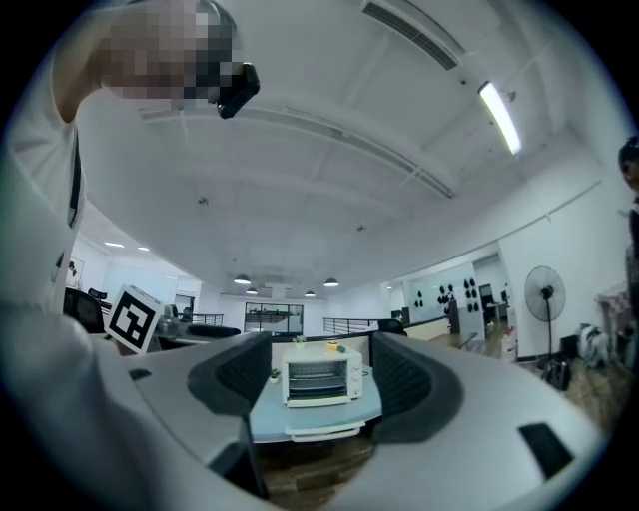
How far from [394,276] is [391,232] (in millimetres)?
1279

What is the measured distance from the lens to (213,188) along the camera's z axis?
248.5 centimetres

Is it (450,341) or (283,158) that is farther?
(283,158)

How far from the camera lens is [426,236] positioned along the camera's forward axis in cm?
308.8

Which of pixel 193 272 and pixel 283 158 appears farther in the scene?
pixel 193 272

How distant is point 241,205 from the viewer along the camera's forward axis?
9.950ft

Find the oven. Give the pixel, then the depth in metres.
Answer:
[321, 376], 0.842 metres

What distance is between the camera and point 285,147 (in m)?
2.00

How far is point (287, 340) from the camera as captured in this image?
1216 mm

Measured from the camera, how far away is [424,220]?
3167mm

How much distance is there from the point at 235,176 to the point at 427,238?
4.26m

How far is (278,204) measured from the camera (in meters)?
3.15

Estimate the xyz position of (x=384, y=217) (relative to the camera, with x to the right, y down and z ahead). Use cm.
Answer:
(166.2, -109.7, 368.6)

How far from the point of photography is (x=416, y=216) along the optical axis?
3379mm

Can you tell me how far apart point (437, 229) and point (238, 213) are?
4611 mm

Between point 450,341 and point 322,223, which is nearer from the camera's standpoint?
point 450,341

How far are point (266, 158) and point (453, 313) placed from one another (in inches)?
180.30

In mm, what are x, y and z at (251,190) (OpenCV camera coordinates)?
(-1407, -1384, 2709)
